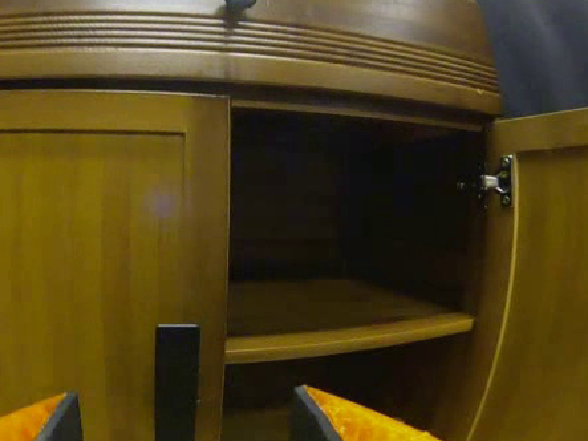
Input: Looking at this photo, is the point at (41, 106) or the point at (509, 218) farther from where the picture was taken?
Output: The point at (509, 218).
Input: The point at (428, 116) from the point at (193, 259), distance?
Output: 24.7 centimetres.
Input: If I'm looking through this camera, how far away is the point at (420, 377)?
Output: 47.7 centimetres.
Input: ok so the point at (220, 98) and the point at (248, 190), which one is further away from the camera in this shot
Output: The point at (248, 190).
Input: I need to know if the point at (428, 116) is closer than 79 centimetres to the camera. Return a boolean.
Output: True
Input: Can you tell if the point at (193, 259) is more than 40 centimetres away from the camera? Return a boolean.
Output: False
